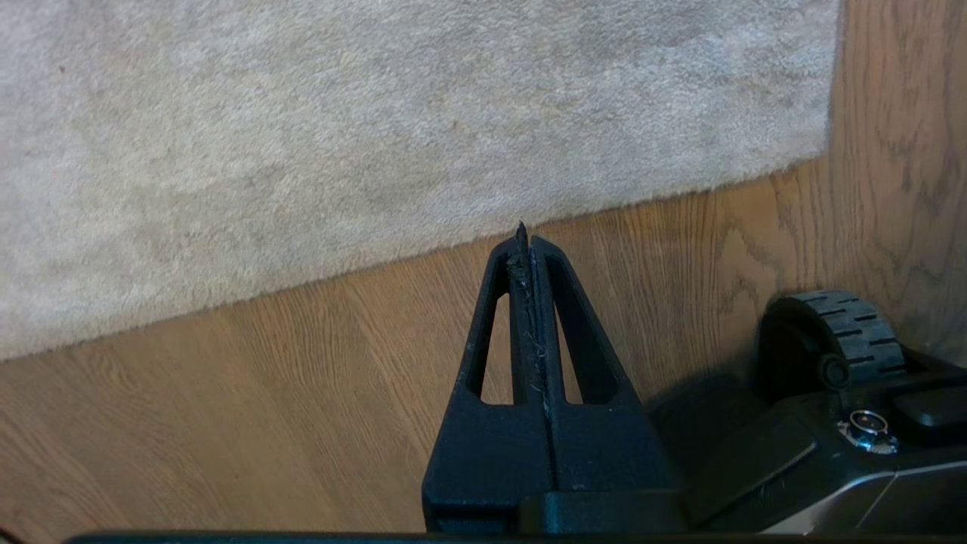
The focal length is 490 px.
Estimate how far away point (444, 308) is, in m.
0.51
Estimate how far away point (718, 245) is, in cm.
50.1
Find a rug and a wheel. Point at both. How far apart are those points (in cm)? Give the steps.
Rug: pixel (260, 146), depth ~ 42.1 cm
Wheel: pixel (827, 338), depth ~ 44.2 cm
Difference across the image ~ 53.3 cm
Depth difference = 44.2 - 42.1 = 2.1 cm
Distance = sqrt(difference across the image**2 + depth difference**2) = sqrt(53.3**2 + 2.1**2) = 53.3 cm
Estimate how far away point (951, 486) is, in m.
0.32
